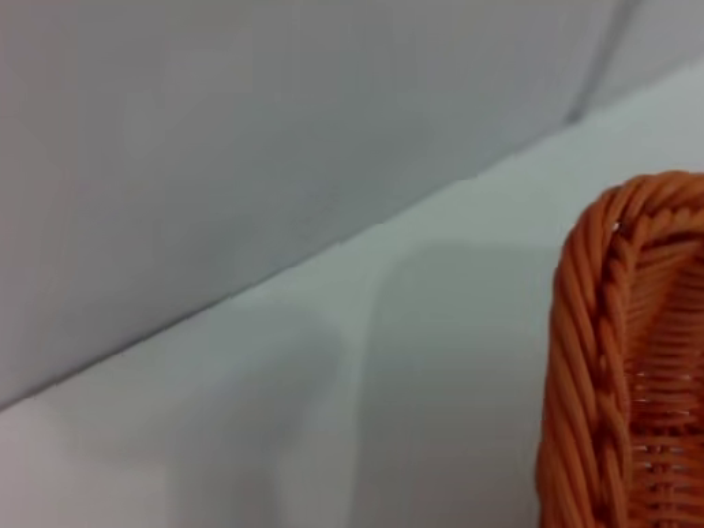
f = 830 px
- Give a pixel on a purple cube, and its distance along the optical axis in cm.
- I can't answer that: there isn't a purple cube in the photo.
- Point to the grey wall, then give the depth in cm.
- x=246, y=97, 21.8 centimeters
